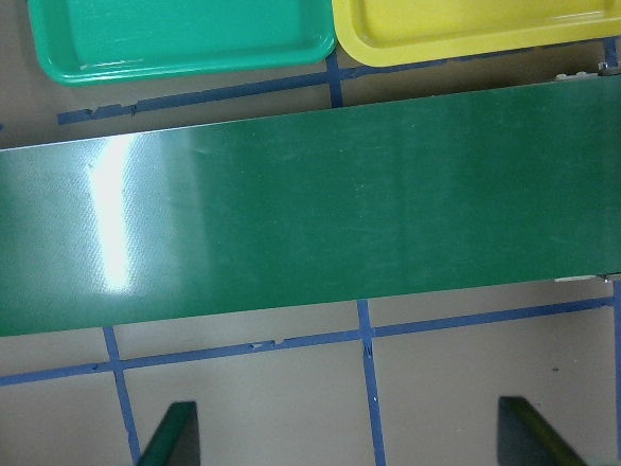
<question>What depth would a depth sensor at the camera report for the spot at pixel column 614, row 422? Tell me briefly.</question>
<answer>I'd estimate 482 mm.</answer>
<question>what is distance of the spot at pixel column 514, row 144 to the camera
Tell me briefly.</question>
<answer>The camera is 367 mm from the spot at pixel column 514, row 144.</answer>
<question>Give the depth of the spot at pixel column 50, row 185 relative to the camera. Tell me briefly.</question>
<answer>About 379 mm.</answer>
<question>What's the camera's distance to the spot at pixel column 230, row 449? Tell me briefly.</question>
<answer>Close to 496 mm.</answer>
